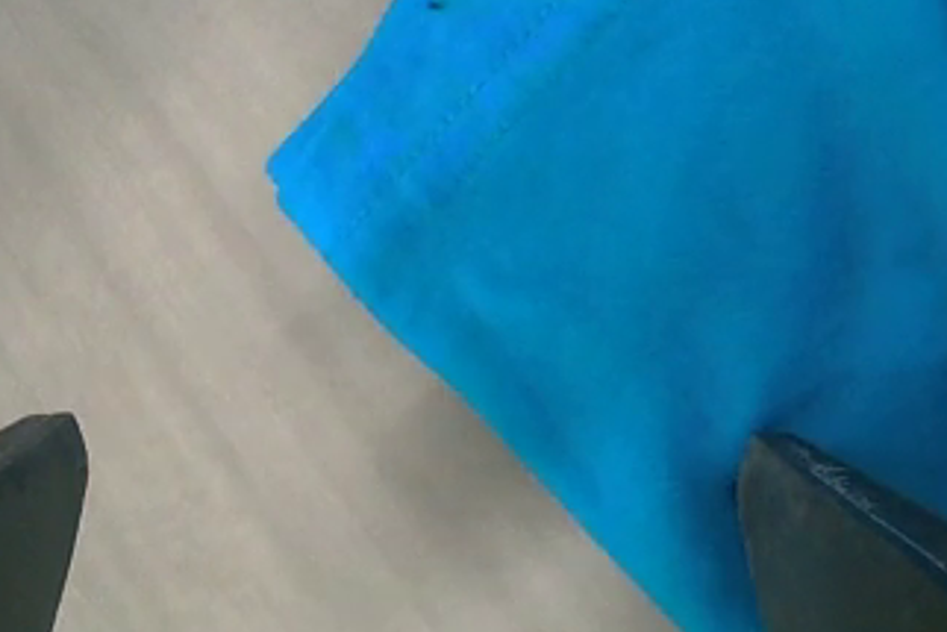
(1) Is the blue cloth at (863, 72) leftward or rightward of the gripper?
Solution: Right
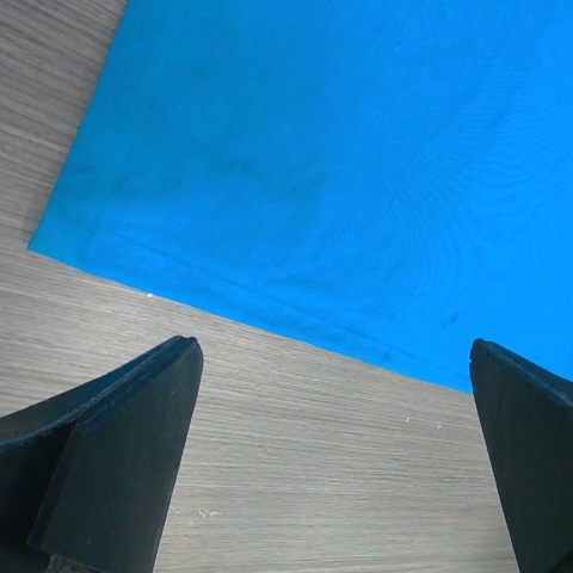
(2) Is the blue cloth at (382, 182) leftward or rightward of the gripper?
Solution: Right
